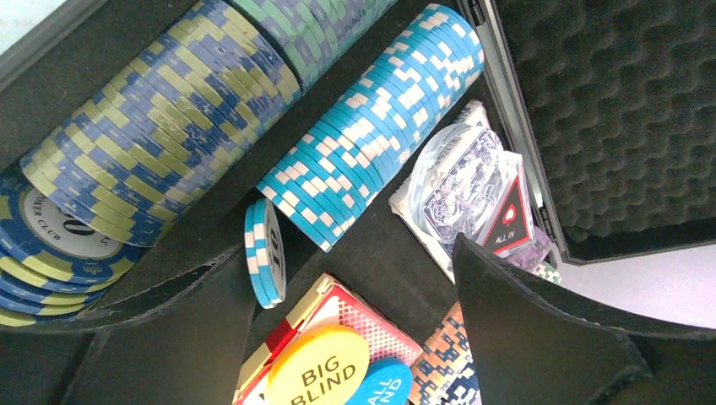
Operator: Find the distance between the spot at (516, 311) and the camera. [inches]
Robot: 3.5
Operator: How far is the spot at (493, 386) away from the spot at (448, 337), in inches?
Robot: 4.9
Operator: Which of the spot at (448, 337) and the spot at (94, 246) is at the front, depth-wise?
Robot: spot at (94, 246)
Operator: Quick one: the spot at (445, 152) nearer the lens than the spot at (122, 166)?
Robot: No.
Operator: Where along the depth axis is the spot at (493, 386), counting from the camera, in inches?
Robot: 4.1
Operator: At what distance from the camera does the spot at (56, 219) appear, in inches?
Robot: 3.8
